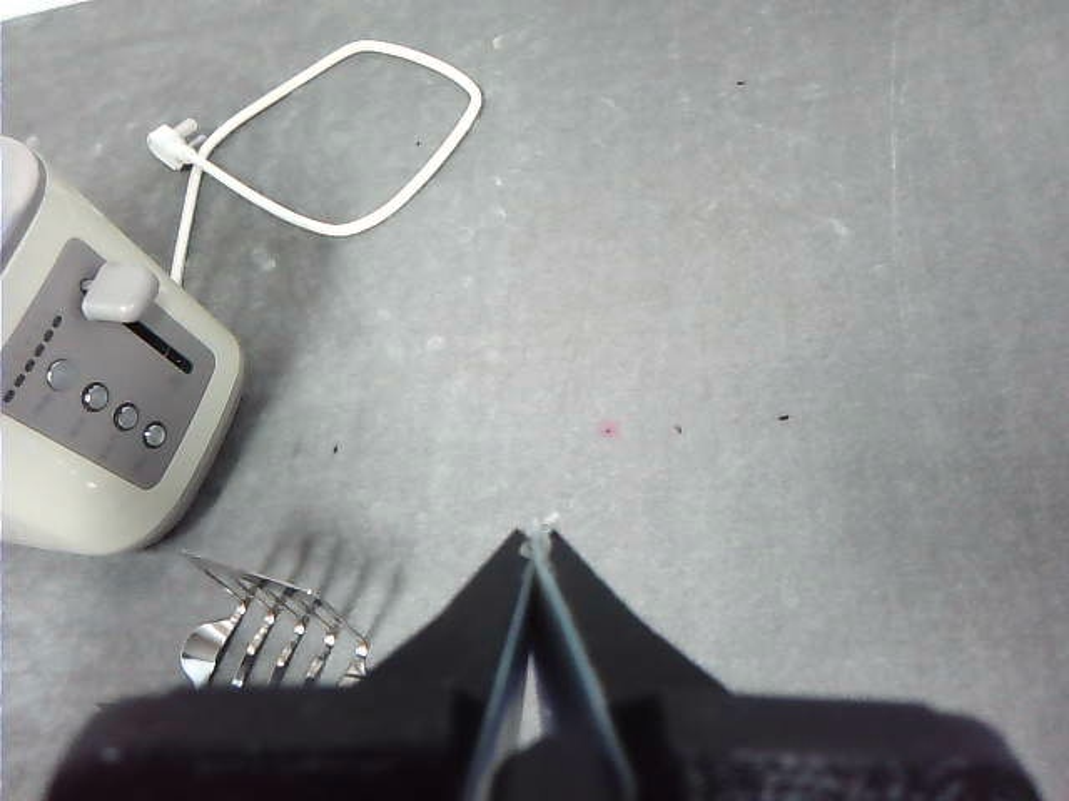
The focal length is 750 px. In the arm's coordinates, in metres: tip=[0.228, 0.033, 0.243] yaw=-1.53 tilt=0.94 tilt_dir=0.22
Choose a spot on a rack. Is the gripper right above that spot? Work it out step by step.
Rack: pixel (276, 628)
Spot straight below the gripper: (670, 731)
Offset right in the picture ≈ -0.197 m
Offset up in the picture ≈ 0.053 m
Picture right, in the arm's axes = (cos(yaw), sin(yaw)) = (cos(-1.53), sin(-1.53)) = (0.041, -0.999)
Picture up, in the arm's axes = (-sin(yaw), cos(yaw)) = (0.999, 0.041)
Move = offset right × picture right + offset up × picture up = -0.197 × (0.041, -0.999) + 0.053 × (0.999, 0.041) = (0.045, 0.199) m
New position = tip + move = (0.228, 0.033) + (0.045, 0.199) = (0.273, 0.232) m
Length of the move = √(0.045² + 0.199²) = 0.204 m
Lined up (within 0.02 m)? 0.204 ≥ 0.02, so no
